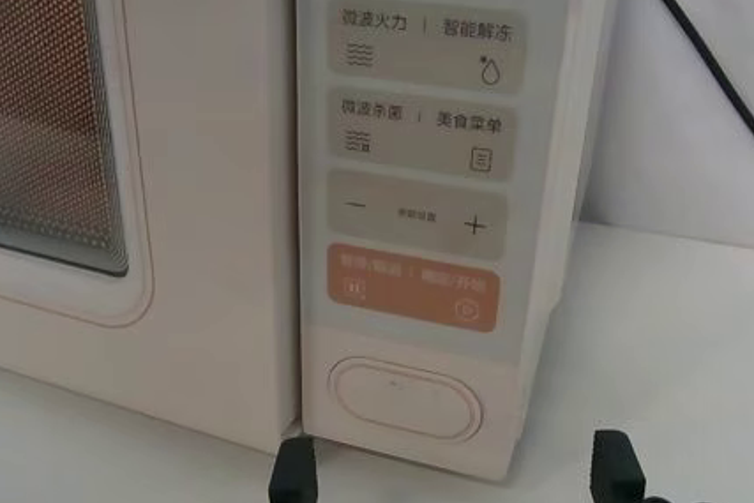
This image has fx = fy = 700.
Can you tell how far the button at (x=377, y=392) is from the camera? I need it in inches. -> 10.0 in.
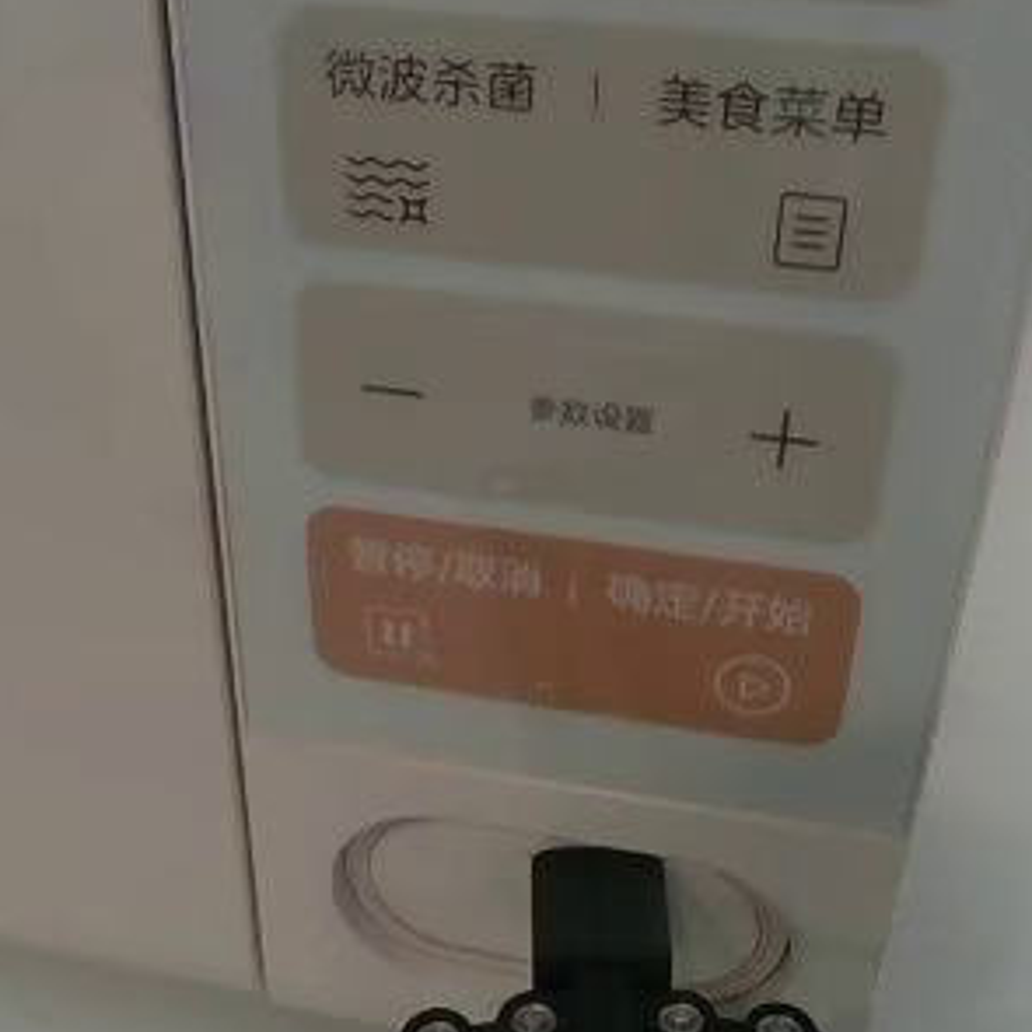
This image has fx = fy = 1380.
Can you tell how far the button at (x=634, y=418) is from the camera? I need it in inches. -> 5.3 in.
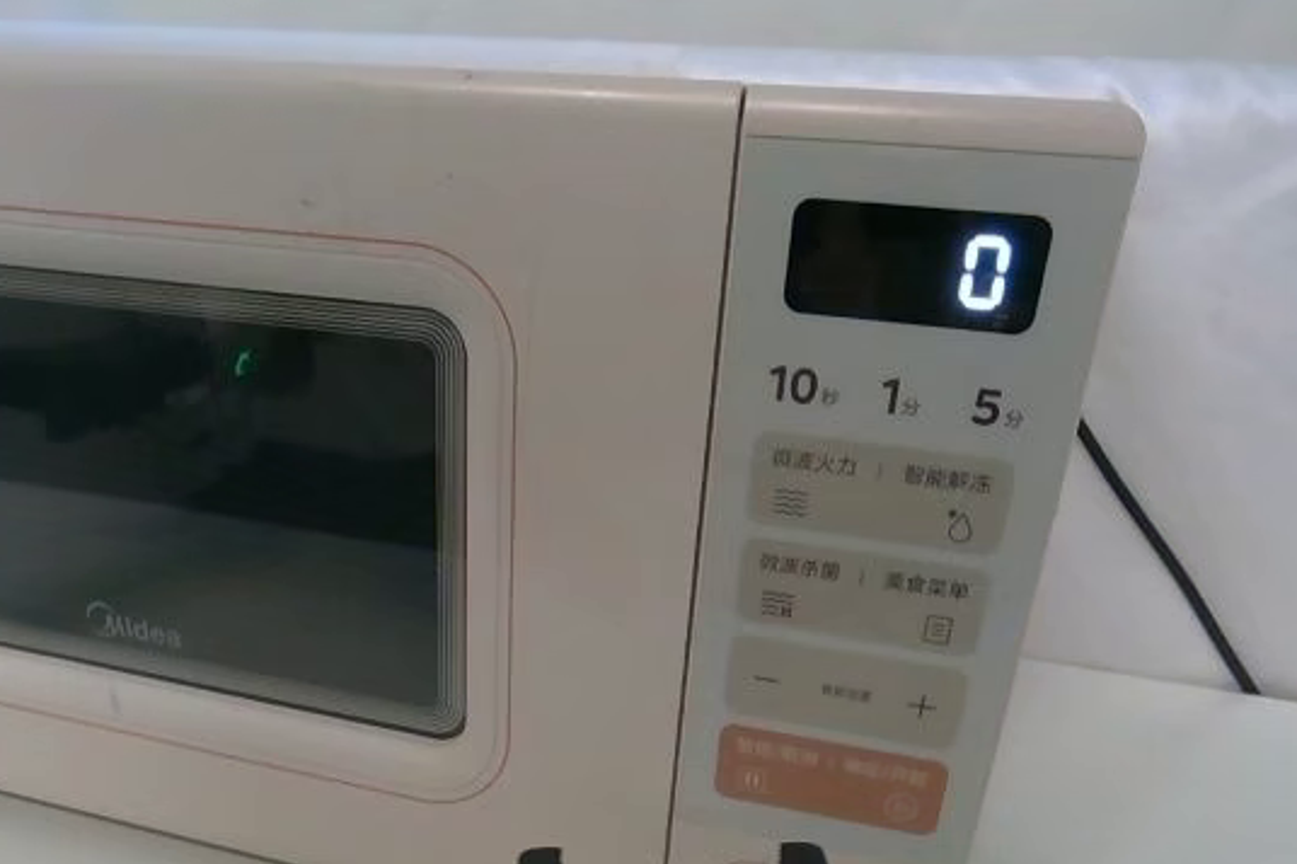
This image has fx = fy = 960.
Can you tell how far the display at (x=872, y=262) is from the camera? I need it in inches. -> 8.1 in.
